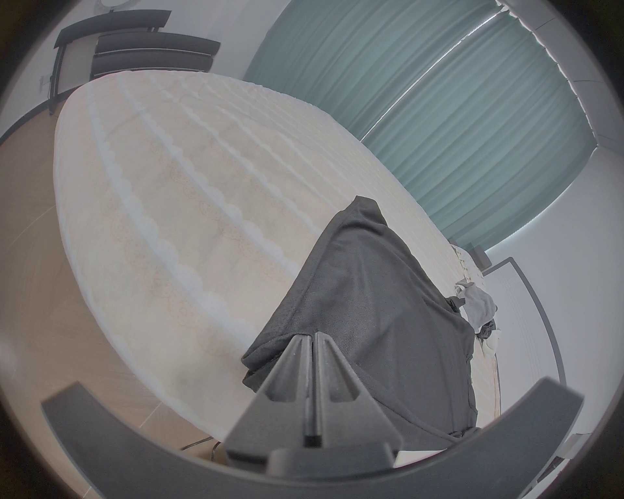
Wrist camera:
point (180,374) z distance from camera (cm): 7.5
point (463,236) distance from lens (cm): 140.1
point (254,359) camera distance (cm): 9.6
